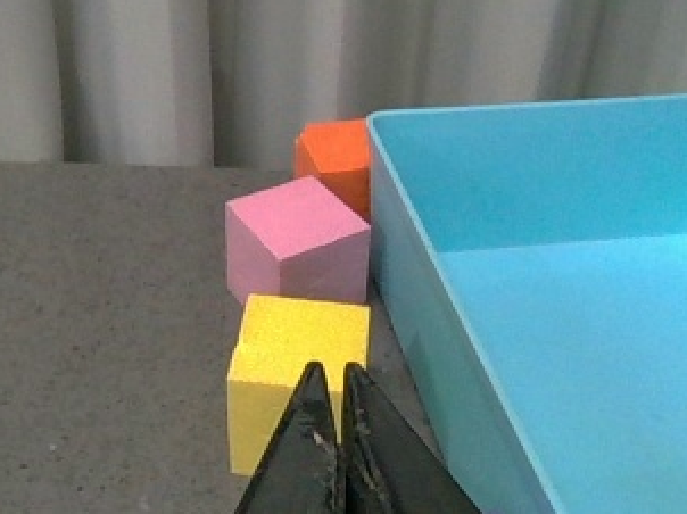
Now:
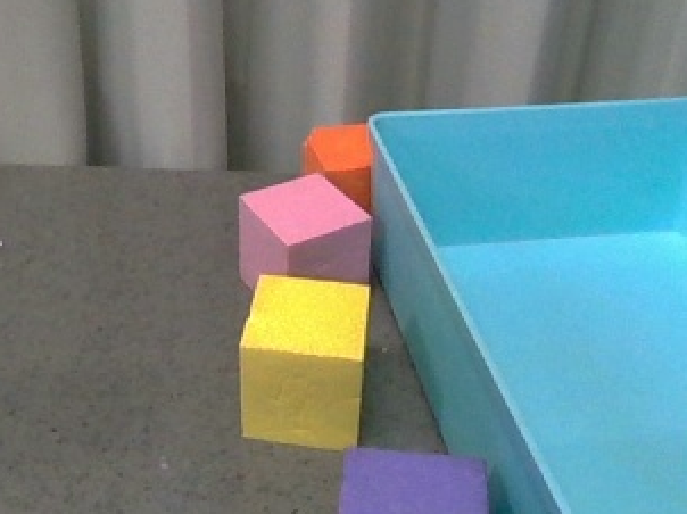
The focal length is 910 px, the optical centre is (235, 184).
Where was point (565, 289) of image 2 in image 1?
[577, 300]
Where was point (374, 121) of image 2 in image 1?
[371, 120]
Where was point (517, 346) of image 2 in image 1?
[527, 366]
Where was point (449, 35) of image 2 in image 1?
[450, 21]
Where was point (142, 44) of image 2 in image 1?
[120, 33]
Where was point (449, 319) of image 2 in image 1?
[459, 349]
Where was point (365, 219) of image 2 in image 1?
[362, 228]
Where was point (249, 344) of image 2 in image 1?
[237, 376]
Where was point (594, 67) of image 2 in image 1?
[606, 60]
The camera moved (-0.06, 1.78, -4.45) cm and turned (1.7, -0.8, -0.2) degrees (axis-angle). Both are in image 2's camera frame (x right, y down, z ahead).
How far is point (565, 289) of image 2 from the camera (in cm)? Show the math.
Match in image 1: (577, 300)
Lens distortion: small
With the camera's turn undone = (577, 300) rotated by (-1.7, 0.8, 0.2) degrees = (593, 329)
Disparity in y = 329 - 289 = 40 px
Pixels from centre = 329 - 184 = 145 px
Depth = (focal length · move down - pixels from centre · move ahead) / disparity = (910 · 1.78 - 145 · (-4.45)) / 40 = (1619.8 - (-645.25)) / 40 = 2265.05 / 40 = 56.6 cm
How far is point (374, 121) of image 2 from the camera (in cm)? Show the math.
Match in image 1: (371, 120)
Lens distortion: small
With the camera's turn undone = (371, 120) rotated by (-1.7, 0.8, 0.2) degrees = (384, 147)
Disparity in y = 147 - 121 = 26 px
Pixels from centre = 147 - 184 = -37 px
Depth = (focal length · move down - pixels from centre · move ahead) / disparity = (910 · 1.78 - (-37) · (-4.45)) / 26 = (1619.8 - 164.65) / 26 = 1455.15 / 26 = 56.0 cm
